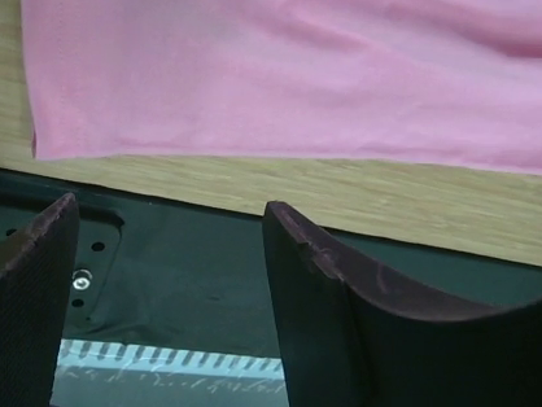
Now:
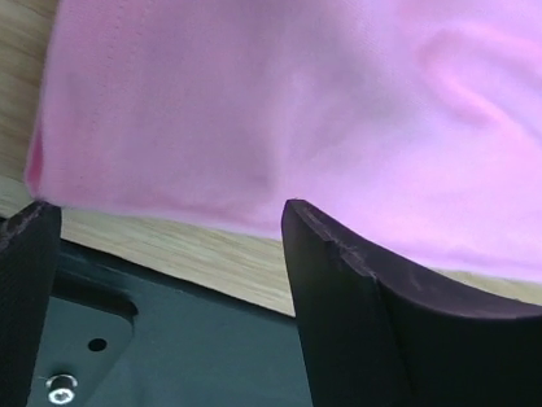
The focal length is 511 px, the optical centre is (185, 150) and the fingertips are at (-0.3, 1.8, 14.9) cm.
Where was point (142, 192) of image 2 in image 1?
[109, 140]
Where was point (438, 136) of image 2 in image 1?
[317, 63]
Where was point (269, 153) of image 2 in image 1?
[191, 98]
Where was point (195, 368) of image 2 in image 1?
[176, 258]
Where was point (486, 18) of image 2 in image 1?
out of view
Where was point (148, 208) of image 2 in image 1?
[116, 149]
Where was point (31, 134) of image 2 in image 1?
[24, 115]
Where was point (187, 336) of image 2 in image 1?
[163, 235]
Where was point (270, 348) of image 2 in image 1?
[229, 237]
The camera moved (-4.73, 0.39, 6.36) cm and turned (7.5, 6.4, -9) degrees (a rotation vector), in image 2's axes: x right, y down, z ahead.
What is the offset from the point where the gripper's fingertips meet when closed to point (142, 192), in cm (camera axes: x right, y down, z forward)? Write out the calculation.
Match in image 1: (109, 140)
Lens distortion: small
With the camera's turn undone = (109, 140) rotated by (-7.5, -6.4, 9) degrees = (46, 191)
Parallax in x = 46 − 142 = -96 px
Pixels from centre = 46 − 185 = -139 px
Depth = (focal length × move right − pixels from centre × move ahead) ÷ parallax = (511 × (-4.73) − (-139) × 6.36) ÷ (-96) = (-2417.03 − (-884.04)) ÷ (-96) = -1532.99 ÷ (-96) = 16.0 cm
Right of the camera = (x − centre x) × depth ÷ focal length = (142 − 185) × 16.0 ÷ 511 = -1.3 cm
Down from the camera = (y − centre y) × depth ÷ focal length = (192 − 150) × 16.0 ÷ 511 = 1.3 cm
From the fingertips = (right, down, depth) − fingertips = (-1.3, 1.3, 16.0) − (-0.3, 1.8, 14.9) = (-1.0, -0.5, 1.1) cm
Would closing now pinch that exact spot? maybe
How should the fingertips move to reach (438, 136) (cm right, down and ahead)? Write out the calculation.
Match in image 1: (317, 63)
Lens distortion: small
With the camera's turn undone = (317, 63) rotated by (-7.5, -6.4, 9) degrees = (263, 148)
Parallax in x = 263 − 438 = -175 px
Pixels from centre = 263 − 185 = 78 px
Depth = (focal length × move right − pixels from centre × move ahead) ÷ parallax = (511 × (-4.73) − 78 × 6.36) ÷ (-175) = (-2417.03 − 496.08) ÷ (-175) = -2913.11 ÷ (-175) = 16.6 cm
Right of the camera = (x − centre x) × depth ÷ focal length = (438 − 185) × 16.6 ÷ 511 = 8.2 cm
Down from the camera = (y − centre y) × depth ÷ focal length = (136 − 150) × 16.6 ÷ 511 = -0.5 cm
From the fingertips = (right, down, depth) − fingertips = (8.2, -0.5, 16.6) − (-0.3, 1.8, 14.9) = (8.5, -2.3, 1.7) cm
Would closing now pinch that exact spot? no
